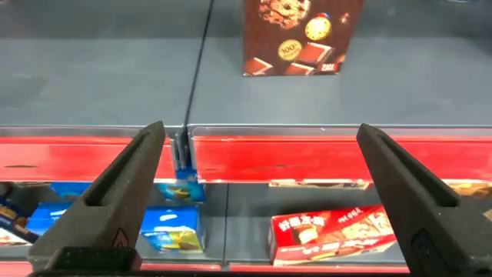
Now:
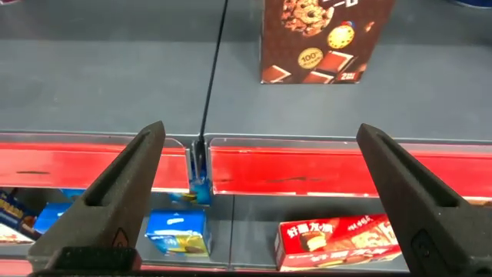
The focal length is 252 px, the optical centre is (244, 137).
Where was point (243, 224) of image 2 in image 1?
[236, 218]
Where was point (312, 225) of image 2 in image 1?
[303, 218]
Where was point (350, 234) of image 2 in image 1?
[341, 226]
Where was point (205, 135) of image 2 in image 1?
[189, 125]
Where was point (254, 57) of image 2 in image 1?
[238, 51]
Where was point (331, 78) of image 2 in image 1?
[312, 69]
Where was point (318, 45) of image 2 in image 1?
[296, 36]
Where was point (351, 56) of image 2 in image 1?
[329, 47]
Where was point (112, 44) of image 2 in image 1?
[100, 41]
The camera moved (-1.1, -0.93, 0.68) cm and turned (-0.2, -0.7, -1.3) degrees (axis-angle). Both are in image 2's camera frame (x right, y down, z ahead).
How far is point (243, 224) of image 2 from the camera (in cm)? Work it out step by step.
Match in image 1: (236, 218)
Lens distortion: small
Corrected for the turn = (236, 218) rotated by (0.2, 0.7, 1.3) degrees = (237, 217)
Shift in y = 217 - 224 = -7 px, too small to triangulate
Depth ≈ 52.9 cm
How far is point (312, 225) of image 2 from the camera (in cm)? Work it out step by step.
Match in image 1: (303, 218)
Lens distortion: small
Corrected for the turn = (303, 218) rotated by (0.2, 0.7, 1.3) degrees = (304, 219)
Shift in x = 304 - 312 = -8 px, too small to triangulate
Depth ≈ 43.8 cm
